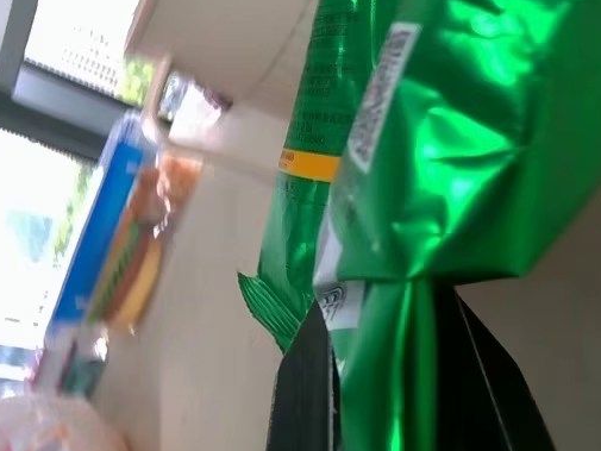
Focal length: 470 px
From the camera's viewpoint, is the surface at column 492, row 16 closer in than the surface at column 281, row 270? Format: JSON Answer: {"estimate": true}
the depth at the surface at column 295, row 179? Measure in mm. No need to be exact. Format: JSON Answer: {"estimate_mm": 117}
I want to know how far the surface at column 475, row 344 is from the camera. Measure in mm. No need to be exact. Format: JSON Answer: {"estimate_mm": 64}
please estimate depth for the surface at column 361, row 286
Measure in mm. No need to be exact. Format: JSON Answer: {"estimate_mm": 66}
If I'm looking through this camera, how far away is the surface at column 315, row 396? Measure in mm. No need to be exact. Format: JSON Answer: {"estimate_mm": 63}
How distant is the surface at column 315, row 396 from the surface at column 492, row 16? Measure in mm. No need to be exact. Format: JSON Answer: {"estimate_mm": 58}
